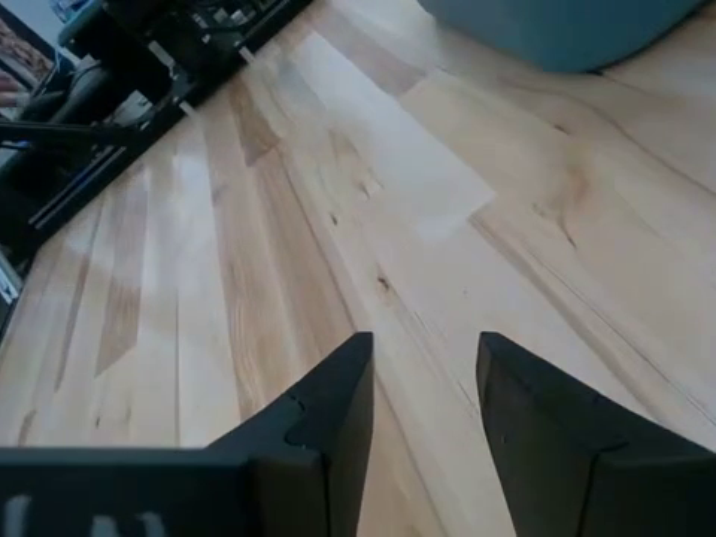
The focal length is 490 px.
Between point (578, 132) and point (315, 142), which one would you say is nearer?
point (578, 132)

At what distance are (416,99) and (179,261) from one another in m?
0.228

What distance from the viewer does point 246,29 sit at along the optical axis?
0.672m

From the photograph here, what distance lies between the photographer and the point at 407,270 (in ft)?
0.791

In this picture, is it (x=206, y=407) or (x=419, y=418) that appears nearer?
(x=419, y=418)

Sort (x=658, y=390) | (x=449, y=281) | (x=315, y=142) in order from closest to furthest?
(x=658, y=390)
(x=449, y=281)
(x=315, y=142)

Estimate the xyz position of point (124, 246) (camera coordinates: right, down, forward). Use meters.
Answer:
(-0.239, -0.022, 0.507)

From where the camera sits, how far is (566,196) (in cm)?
21.3

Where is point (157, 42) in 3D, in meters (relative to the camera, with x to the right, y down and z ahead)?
(-0.257, -0.291, 0.633)

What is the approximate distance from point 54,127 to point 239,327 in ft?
1.716

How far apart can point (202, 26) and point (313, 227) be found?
1.552 ft

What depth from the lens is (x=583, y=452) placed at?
0.194ft

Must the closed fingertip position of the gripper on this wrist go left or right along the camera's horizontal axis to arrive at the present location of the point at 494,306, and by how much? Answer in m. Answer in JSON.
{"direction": "right", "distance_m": 0.041}

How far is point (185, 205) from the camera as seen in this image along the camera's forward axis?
478 mm

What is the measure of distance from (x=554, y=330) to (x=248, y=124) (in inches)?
16.97

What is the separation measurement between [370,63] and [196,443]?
343 mm

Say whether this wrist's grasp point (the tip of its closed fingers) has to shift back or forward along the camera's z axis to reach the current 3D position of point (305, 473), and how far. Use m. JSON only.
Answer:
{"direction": "back", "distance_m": 0.055}

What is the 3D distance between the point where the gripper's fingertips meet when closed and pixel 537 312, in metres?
0.094

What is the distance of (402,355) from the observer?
8.29 inches

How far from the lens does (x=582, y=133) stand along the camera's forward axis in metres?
0.231

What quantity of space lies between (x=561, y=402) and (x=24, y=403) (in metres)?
0.465

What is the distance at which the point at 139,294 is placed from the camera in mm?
408

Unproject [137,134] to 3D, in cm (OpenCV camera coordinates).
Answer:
(-30.5, -18.5, 68.6)

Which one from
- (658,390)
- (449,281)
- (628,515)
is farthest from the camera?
(449,281)

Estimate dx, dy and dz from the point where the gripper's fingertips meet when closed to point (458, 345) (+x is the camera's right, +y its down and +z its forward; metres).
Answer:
(0.026, 0.012, 0.089)

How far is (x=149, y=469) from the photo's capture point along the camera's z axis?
3.5 centimetres

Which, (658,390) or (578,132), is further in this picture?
(578,132)
